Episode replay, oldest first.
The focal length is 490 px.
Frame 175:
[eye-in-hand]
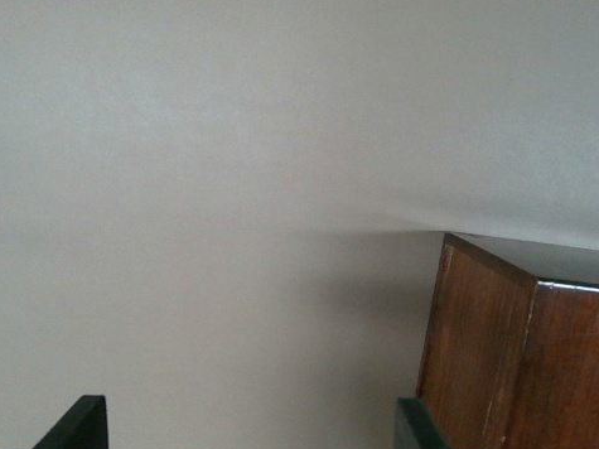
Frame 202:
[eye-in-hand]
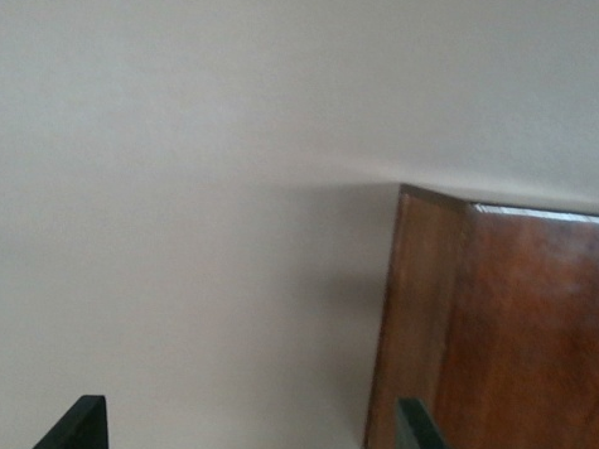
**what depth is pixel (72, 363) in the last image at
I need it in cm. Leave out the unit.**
59.2

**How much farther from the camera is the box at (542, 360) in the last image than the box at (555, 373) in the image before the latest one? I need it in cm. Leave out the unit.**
5.7

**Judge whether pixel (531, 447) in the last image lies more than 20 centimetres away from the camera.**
Yes.

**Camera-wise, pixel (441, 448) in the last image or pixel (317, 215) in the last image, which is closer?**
pixel (441, 448) in the last image

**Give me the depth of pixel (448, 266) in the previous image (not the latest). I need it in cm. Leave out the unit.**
50.2

